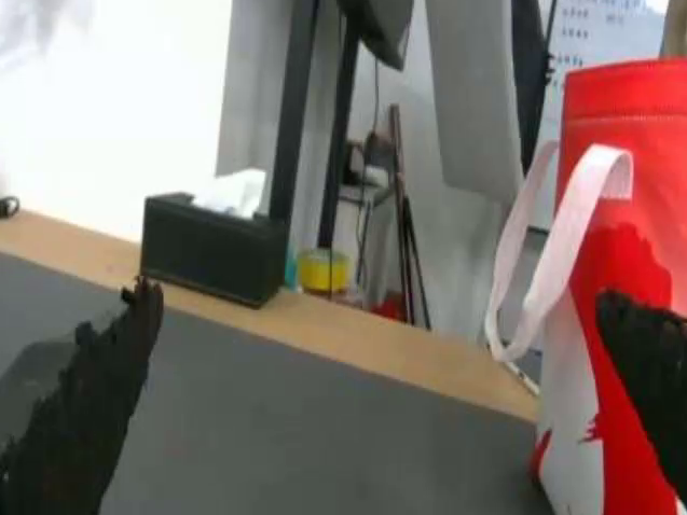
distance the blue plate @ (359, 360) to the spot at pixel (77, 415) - Blue plate not visible.
the tissue box z-depth - 0.765 m.
measured depth of the spot at pixel (310, 200) - 1.458 m.
